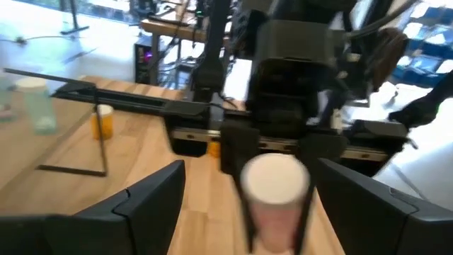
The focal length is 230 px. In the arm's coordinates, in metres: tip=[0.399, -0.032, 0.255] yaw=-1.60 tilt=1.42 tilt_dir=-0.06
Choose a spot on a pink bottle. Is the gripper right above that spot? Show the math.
Pink bottle: at (274, 177)
Where the gripper would land: (250, 169)
Gap right in the picture ≈ 0.008 m
Gap up in the picture ≈ -0.010 m
Picture right, in the arm's axes = (cos(yaw), sin(yaw)) = (cos(-1.60), sin(-1.60)) = (-0.029, -1.000)
Picture up, in the arm's axes = (-sin(yaw), cos(yaw)) = (1.000, -0.029)
Move = gap right × picture right + gap up × picture up = 0.008 × (-0.029, -1.000) + (-0.010) × (1.000, -0.029) = (-0.010, -0.008) m
New position = tip + move = (0.399, -0.032) + (-0.010, -0.008) = (0.389, -0.040) m
Length of the move = √((-0.010)² + (-0.008)²) = 0.013 m
Lined up (within 0.02 m)? 0.013 < 0.02, so yes
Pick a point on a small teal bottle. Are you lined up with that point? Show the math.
Small teal bottle: at (32, 86)
Where the gripper would land: (250, 169)
Gap right in the picture ≈ -0.213 m
Gap up in the picture ≈ 0.143 m
Picture right, in the arm's axes = (cos(yaw), sin(yaw)) = (cos(-1.60), sin(-1.60)) = (-0.029, -1.000)
Picture up, in the arm's axes = (-sin(yaw), cos(yaw)) = (1.000, -0.029)
Move = gap right × picture right + gap up × picture up = -0.213 × (-0.029, -1.000) + 0.143 × (1.000, -0.029) = (0.149, 0.209) m
New position = tip + move = (0.399, -0.032) + (0.149, 0.209) = (0.548, 0.177) m
Length of the move = √(0.149² + 0.209²) = 0.257 m
Lined up (within 0.02 m)? 0.257 ≥ 0.02, so no
